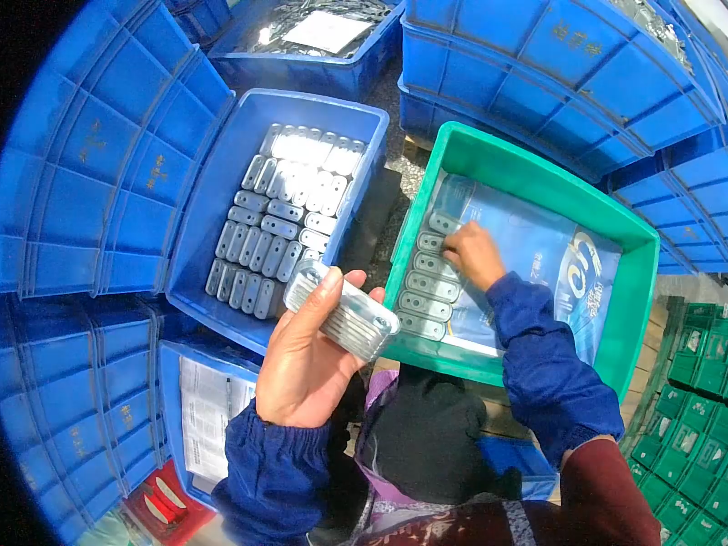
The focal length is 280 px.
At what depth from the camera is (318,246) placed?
623mm

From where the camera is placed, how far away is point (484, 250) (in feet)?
1.25

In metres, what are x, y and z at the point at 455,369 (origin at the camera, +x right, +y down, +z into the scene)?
(0.119, 0.128, 0.341)

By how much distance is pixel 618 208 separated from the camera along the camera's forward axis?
310 millimetres

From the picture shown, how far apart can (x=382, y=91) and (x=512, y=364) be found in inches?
35.36

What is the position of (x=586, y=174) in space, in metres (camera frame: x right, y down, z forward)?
(0.497, -0.239, 0.465)

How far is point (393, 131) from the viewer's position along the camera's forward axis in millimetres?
818

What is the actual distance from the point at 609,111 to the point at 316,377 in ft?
1.86

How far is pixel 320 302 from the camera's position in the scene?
0.19 metres

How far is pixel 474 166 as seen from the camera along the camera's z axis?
436mm

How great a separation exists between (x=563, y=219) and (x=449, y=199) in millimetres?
237

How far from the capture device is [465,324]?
483 millimetres

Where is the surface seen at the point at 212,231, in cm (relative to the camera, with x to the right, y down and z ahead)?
(-39.7, -10.9, 65.1)

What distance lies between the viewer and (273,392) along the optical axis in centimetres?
17.4

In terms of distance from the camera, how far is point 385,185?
2.181 ft
